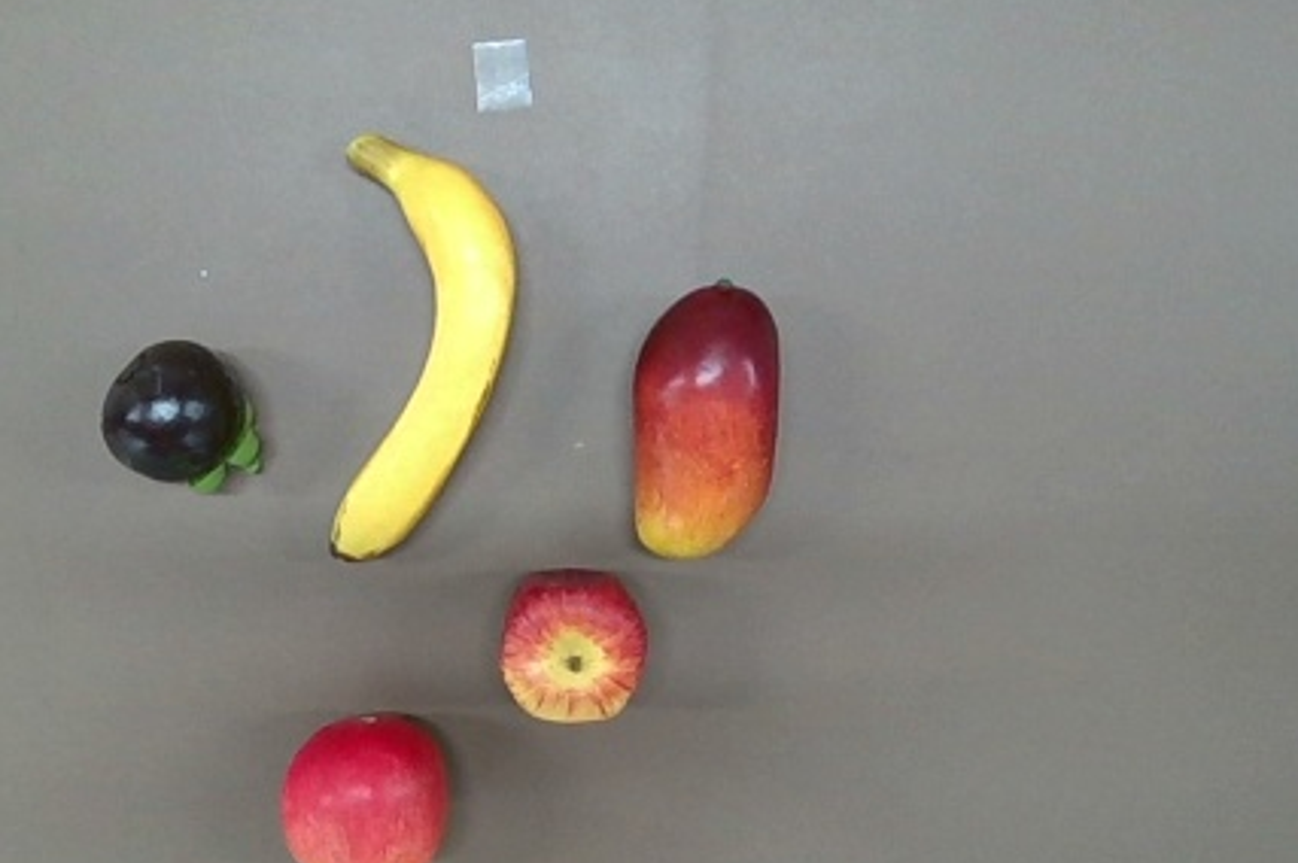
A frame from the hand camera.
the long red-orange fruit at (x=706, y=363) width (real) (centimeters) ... 6.0
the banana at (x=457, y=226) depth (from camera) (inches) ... 20.0
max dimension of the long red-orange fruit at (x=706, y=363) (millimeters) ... 116
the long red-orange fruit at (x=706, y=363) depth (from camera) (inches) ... 19.3
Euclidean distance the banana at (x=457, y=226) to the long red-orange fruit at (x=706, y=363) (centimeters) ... 12.2
